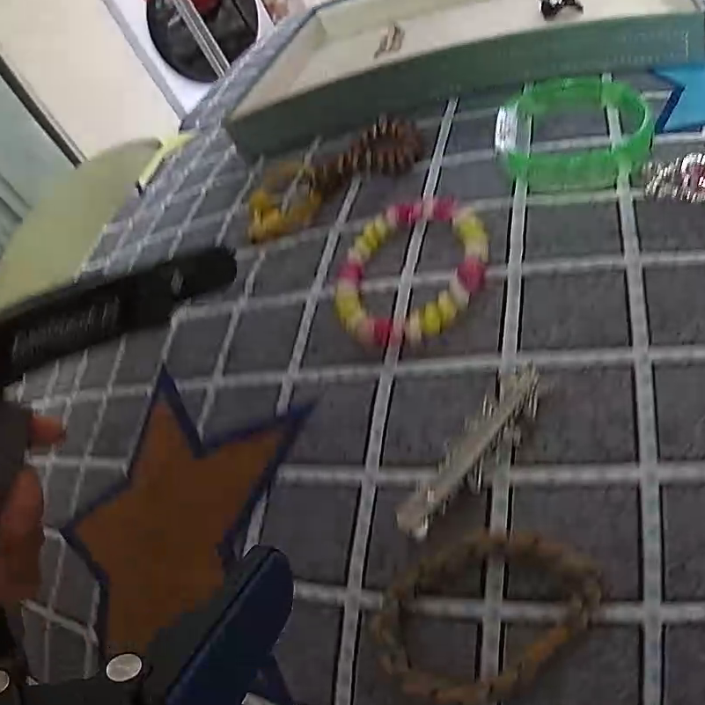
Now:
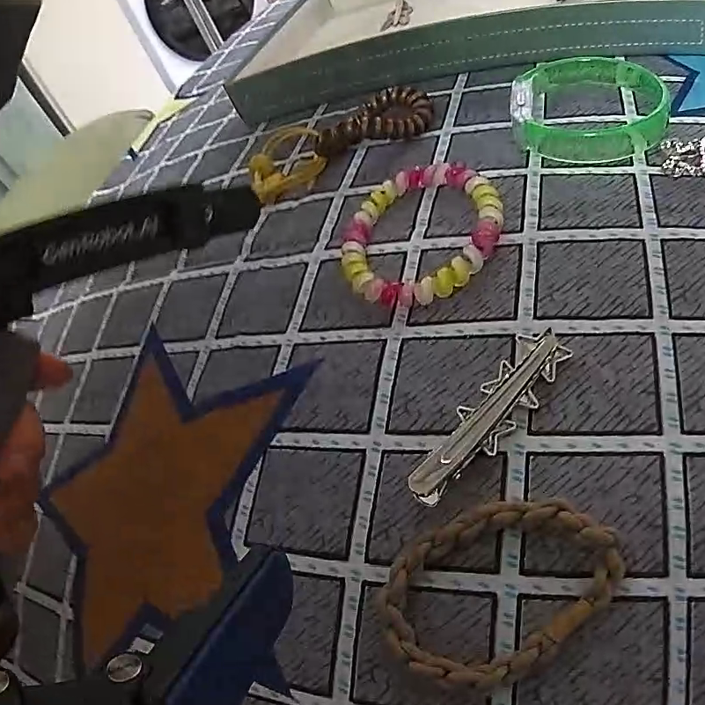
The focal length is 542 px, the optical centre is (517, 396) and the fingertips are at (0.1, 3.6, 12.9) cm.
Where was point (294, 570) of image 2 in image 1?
[298, 593]
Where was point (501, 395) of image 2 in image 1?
[484, 431]
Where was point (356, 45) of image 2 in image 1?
[347, 78]
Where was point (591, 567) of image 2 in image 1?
[568, 594]
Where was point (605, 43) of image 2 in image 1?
[592, 61]
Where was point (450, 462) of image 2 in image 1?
[436, 497]
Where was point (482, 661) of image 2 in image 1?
[469, 681]
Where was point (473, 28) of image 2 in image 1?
[460, 54]
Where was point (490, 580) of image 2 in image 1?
[476, 606]
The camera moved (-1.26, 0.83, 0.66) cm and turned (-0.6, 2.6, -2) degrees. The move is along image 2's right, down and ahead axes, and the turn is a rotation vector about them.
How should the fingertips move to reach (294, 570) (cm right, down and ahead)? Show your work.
In image 1: (298, 593)
Lens distortion: too large to triangulate
Depth ≈ 14.1 cm
Right of the camera ≈ -6.4 cm
Down from the camera ≈ 5.0 cm
From the fingertips = (right, down, depth) - fingertips = (-6.4, 5.0, 14.1) - (0.1, 3.6, 12.9) = (-6.5, 1.4, 1.2) cm
Between the fingers? no
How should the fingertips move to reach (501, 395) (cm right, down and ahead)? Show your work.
In image 1: (484, 431)
Lens distortion: small
With the camera's turn undone = (484, 431) rotated by (0.6, -2.6, 2) degrees = (458, 424)
Shift in x = 458 - 501 = -43 px
Pixels from centre = 458 - 517 = -59 px
Depth = (focal length × move right - pixels from centre × move ahead) / shift = (542 × (-1.26) - (-59) × 0.66) / (-43) = (-682.92 - (-38.94)) / (-43) = -643.98 / (-43) = 15.0 cm
Right of the camera = (x - centre x) × depth / focal length = (501 - 517) × 15.0 / 542 = -0.4 cm
Down from the camera = (y - centre y) × depth / focal length = (395 - 396) × 15.0 / 542 = 0.0 cm
From the fingertips = (right, down, depth) - fingertips = (-0.4, 0.0, 15.0) - (0.1, 3.6, 12.9) = (-0.5, -3.6, 2.1) cm
Between the fingers? no
